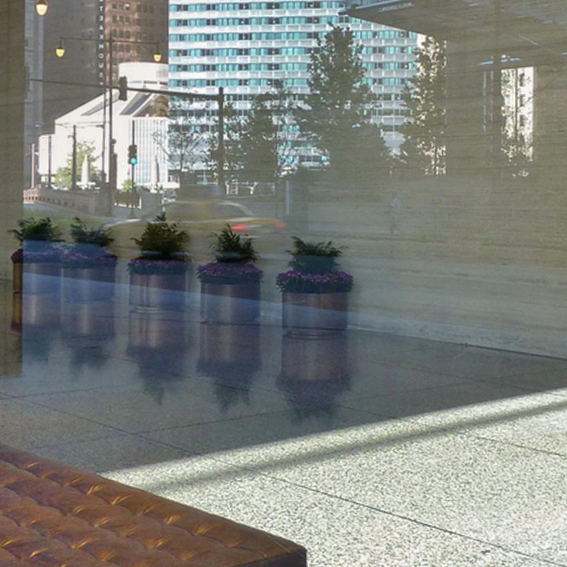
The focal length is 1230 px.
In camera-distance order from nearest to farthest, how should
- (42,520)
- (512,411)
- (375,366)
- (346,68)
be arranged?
(42,520)
(512,411)
(375,366)
(346,68)

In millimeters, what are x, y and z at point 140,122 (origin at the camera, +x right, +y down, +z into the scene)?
(-1256, -1419, 11059)

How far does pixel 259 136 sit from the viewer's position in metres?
11.1

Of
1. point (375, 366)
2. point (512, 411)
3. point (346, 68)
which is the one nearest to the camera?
point (512, 411)

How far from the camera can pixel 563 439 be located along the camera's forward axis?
6.45 m

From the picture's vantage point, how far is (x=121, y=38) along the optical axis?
1099 cm

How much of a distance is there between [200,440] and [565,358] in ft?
13.4

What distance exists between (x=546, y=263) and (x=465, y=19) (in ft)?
7.00

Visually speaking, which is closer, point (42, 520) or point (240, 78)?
point (42, 520)

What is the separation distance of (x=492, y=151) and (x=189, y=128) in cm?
277

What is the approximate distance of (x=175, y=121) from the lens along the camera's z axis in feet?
36.1

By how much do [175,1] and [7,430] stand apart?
5.37 meters

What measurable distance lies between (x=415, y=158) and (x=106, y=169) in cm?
285

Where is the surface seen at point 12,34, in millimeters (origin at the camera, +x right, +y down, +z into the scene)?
(-3197, -2942, 14972)

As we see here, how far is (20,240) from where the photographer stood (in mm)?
13535

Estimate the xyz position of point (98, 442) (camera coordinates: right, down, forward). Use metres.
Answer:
(-0.94, 0.81, 6.31)

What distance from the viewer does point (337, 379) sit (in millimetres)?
8559

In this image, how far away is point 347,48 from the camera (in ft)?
35.7

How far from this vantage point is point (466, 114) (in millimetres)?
10171

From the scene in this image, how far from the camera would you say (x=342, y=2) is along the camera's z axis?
10.8 metres

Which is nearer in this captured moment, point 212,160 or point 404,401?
point 404,401

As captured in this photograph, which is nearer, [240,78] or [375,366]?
[375,366]

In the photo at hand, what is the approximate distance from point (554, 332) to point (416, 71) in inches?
101
